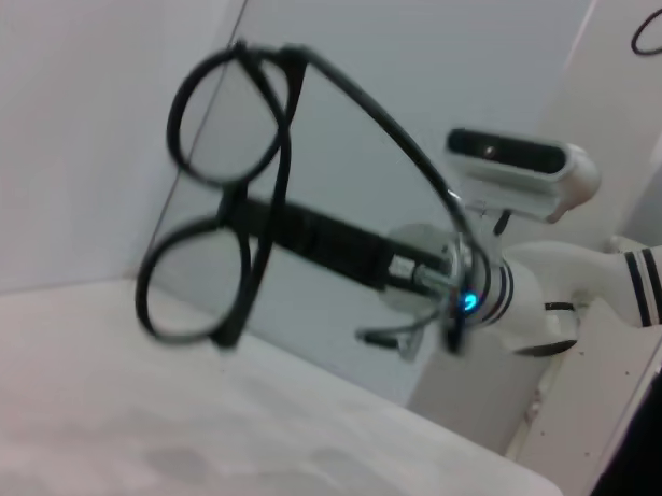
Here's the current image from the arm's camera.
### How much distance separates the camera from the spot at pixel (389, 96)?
Looks like 80.5 centimeters.

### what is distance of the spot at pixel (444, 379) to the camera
172.7 centimeters or so.

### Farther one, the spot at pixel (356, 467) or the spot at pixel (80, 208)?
the spot at pixel (80, 208)

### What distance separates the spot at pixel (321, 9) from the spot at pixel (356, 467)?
Roughly 54.2 centimeters.

